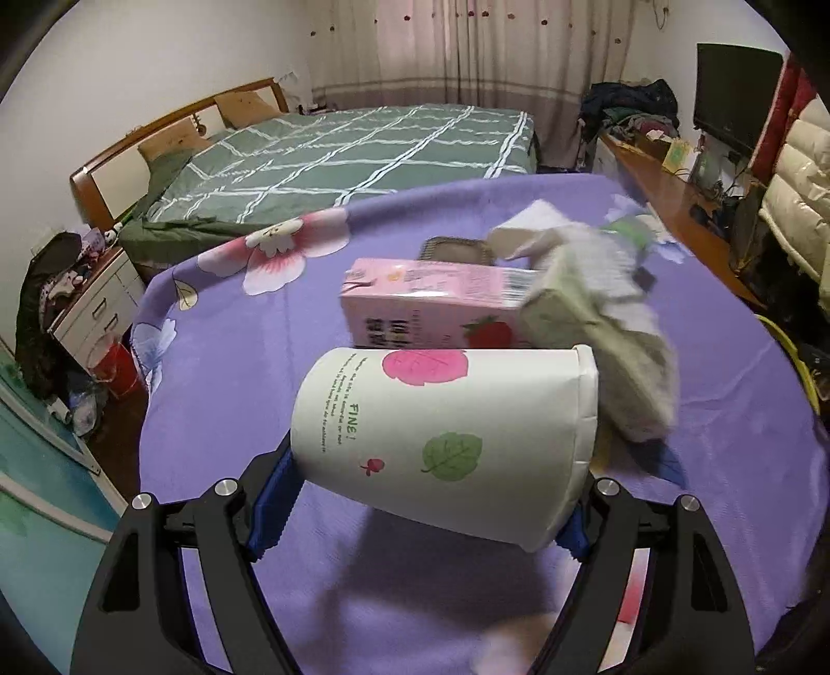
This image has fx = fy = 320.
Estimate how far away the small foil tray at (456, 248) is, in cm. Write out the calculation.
True span ≈ 5.7 cm
Edge pixels: (422, 247), (493, 253)
Apparent span = √((493 - 422)² + (253 - 247)²) = 71 px
Distance = focal length · true span / apparent span = 320 · 5.7 / 71 = 25.7 cm
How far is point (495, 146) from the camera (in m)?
1.00
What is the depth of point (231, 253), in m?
0.28
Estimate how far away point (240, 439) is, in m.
0.18
